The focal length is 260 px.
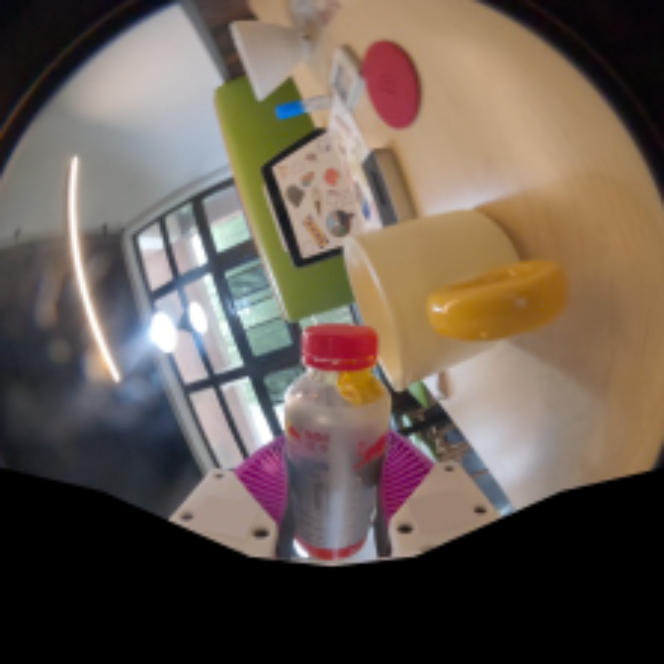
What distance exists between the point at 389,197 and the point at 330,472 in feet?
0.76

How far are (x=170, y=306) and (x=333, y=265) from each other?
2.76m

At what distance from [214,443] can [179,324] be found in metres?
1.94

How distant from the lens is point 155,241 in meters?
2.65

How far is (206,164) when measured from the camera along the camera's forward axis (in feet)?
6.65

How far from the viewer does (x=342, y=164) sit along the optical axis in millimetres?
376

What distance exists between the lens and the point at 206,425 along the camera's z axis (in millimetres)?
3136

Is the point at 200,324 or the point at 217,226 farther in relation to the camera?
the point at 217,226

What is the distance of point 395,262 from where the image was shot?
10.6 cm

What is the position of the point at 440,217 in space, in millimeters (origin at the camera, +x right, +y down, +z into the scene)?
(55, -58, 117)

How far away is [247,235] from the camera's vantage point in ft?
8.95

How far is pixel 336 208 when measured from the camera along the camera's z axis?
431 mm

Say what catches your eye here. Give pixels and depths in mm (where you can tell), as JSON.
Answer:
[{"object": "table", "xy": [549, 149]}, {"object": "clear bottle", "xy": [336, 460]}, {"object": "yellow mug", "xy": [446, 297], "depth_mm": 74}]

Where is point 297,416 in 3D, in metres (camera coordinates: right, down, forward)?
(-0.014, 0.034, 0.097)

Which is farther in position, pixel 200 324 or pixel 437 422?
pixel 200 324

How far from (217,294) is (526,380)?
3.13 metres

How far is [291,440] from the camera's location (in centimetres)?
10.1

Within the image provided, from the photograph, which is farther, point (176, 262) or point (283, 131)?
point (176, 262)
